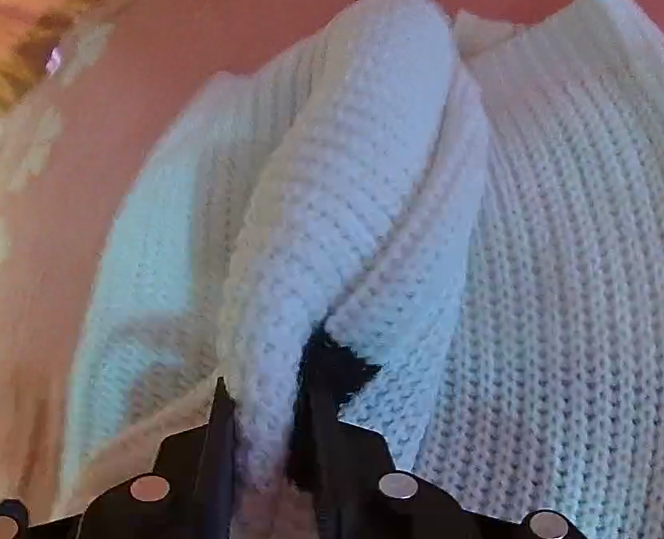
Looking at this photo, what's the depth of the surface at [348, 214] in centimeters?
11.4 cm
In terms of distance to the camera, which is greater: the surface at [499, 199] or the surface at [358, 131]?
the surface at [499, 199]
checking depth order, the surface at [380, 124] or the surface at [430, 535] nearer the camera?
the surface at [430, 535]
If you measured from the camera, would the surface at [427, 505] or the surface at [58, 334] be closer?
the surface at [427, 505]
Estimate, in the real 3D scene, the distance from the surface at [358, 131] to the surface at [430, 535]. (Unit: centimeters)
9.1 cm
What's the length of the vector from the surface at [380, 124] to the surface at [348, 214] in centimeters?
2.6 cm
